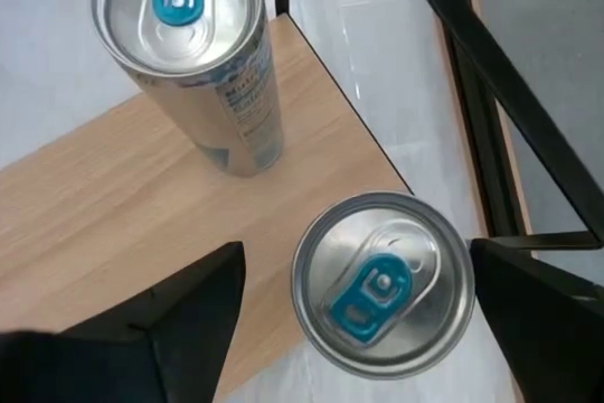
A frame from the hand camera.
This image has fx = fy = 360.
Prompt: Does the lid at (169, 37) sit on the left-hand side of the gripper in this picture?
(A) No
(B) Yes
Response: B

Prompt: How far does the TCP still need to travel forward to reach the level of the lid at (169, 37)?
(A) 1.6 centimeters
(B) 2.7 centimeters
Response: B

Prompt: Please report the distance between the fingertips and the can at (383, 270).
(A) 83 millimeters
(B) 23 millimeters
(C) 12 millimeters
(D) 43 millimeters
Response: C

